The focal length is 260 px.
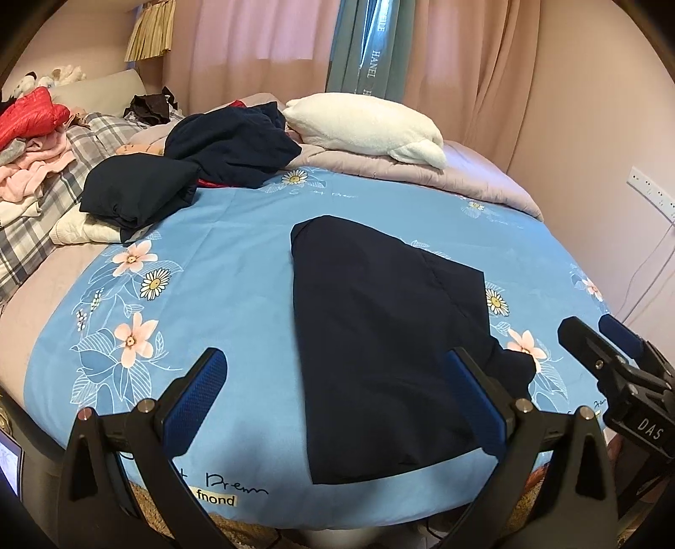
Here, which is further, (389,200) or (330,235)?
(389,200)

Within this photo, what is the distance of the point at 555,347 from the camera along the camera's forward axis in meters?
0.34

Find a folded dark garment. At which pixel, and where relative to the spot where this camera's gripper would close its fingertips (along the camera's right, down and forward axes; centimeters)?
(134, 194), offset (-40.5, -19.8, 24.7)

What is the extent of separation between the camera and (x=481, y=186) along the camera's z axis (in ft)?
2.63

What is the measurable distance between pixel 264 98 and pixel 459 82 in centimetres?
111.5

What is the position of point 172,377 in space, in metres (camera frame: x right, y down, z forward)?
(-0.196, 0.119, 0.243)

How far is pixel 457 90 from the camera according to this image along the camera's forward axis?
110.8cm

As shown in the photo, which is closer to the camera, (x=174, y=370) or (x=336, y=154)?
(x=174, y=370)

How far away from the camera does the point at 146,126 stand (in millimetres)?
728

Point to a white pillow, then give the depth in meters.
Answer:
(362,122), 0.696 meters

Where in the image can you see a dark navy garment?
(379, 338)

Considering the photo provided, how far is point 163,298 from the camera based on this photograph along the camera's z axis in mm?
329

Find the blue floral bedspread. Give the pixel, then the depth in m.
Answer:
(211,262), 0.404 m

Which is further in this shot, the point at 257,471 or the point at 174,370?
the point at 174,370

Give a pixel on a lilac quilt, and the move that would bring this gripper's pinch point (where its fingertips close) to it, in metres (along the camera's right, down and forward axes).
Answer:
(464,177), offset (0.452, -0.389, 0.671)

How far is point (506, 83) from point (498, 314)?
1.58 metres

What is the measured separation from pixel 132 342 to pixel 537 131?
1.98 m

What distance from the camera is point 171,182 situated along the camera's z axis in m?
0.44

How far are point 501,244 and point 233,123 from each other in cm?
77.8

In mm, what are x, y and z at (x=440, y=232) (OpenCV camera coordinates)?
(246, -106, 585)

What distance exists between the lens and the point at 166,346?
27.3 cm

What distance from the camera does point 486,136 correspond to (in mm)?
1284
